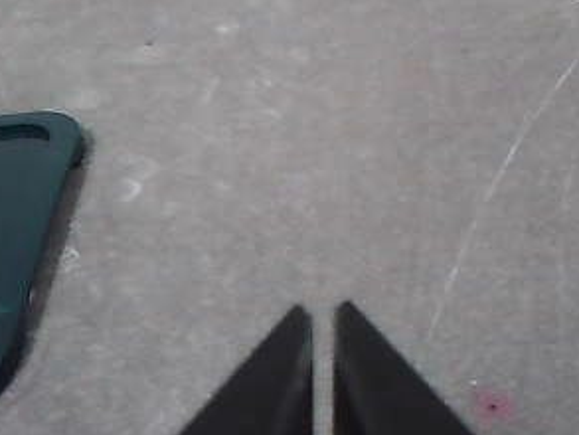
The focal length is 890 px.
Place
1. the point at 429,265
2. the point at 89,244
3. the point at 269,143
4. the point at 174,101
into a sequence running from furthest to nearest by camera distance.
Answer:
the point at 174,101 > the point at 269,143 > the point at 89,244 > the point at 429,265

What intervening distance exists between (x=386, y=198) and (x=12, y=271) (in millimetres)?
137

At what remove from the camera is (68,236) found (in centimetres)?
33.9

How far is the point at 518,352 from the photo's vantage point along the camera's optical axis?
0.901 ft

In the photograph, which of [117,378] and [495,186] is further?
[495,186]

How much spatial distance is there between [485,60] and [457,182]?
0.315 ft

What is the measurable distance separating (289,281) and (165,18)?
22.3 centimetres

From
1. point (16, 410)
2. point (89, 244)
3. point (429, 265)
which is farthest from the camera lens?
point (89, 244)

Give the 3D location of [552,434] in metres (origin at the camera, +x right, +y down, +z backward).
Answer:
(0.072, 0.059, -0.251)

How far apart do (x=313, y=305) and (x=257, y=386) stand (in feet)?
0.655

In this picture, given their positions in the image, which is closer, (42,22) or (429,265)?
(429,265)

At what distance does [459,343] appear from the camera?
0.918 ft

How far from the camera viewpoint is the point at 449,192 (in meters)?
0.337

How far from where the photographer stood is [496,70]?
0.403 metres

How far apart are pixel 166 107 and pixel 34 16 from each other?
0.136 m

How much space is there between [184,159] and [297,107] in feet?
0.191

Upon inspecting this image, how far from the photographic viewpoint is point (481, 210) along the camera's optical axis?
32.7 cm

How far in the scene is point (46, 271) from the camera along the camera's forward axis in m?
0.325

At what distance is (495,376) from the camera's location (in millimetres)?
268

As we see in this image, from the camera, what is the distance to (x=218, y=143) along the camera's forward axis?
377 mm

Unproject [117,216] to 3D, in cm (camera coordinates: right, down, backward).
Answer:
(-6.6, -0.1, -34.5)

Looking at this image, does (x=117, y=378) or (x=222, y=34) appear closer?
(x=117, y=378)

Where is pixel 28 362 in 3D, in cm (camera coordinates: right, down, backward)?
(-8.2, 4.5, -29.1)
